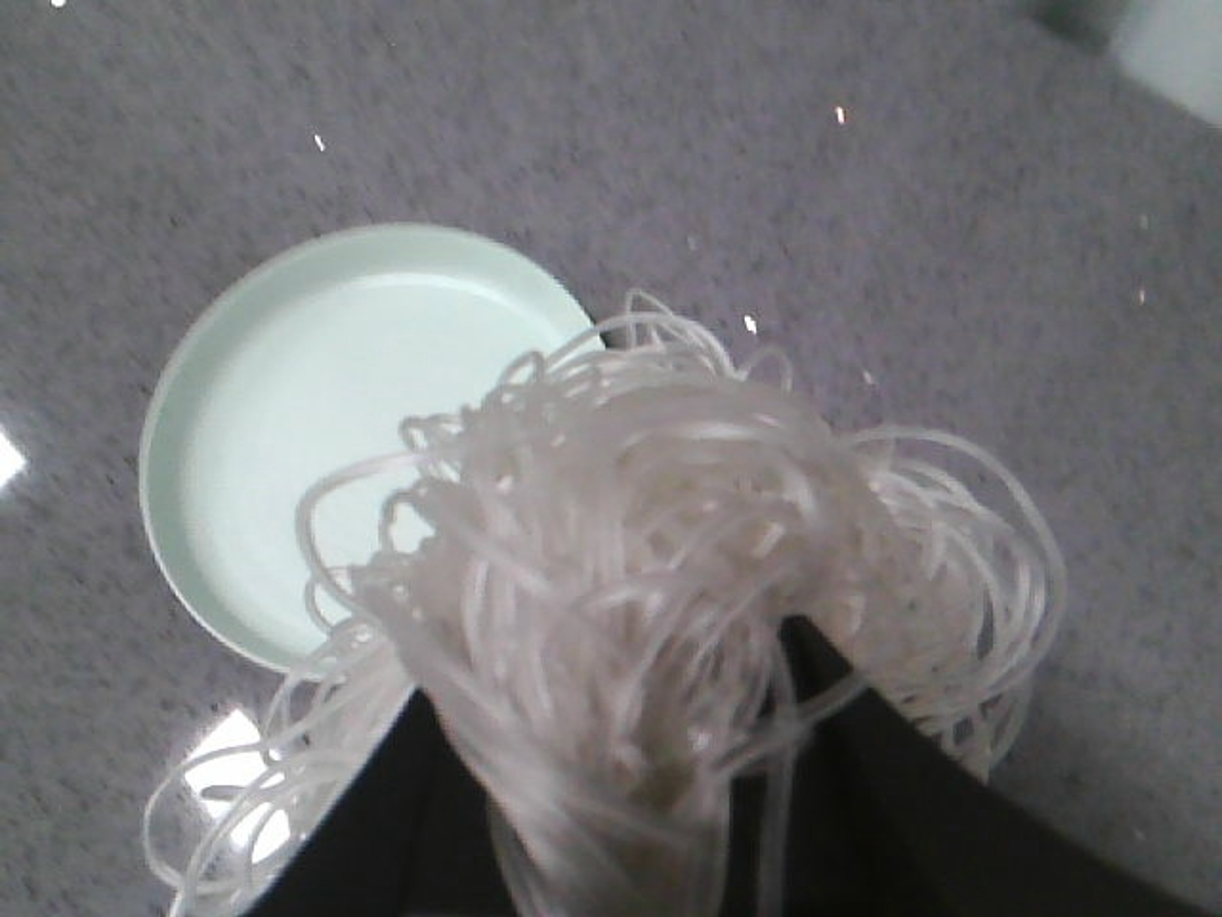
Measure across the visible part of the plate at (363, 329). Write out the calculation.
True span ≈ 17.9 cm
Edges: (172, 584), (469, 233)
Apparent span = √((469 − 172)² + (584 − 233)²) = 460 px
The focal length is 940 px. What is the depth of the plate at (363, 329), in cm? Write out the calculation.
Depth = focal length × true span / apparent span = 940 × 17.9 / 460 = 36.6 cm
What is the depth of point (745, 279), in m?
0.409
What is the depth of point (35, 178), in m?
0.449
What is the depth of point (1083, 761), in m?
0.322
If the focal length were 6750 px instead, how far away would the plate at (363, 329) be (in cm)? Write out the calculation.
Depth = focal length × true span / apparent span = 6750 × 17.9 / 460 = 262.7 cm
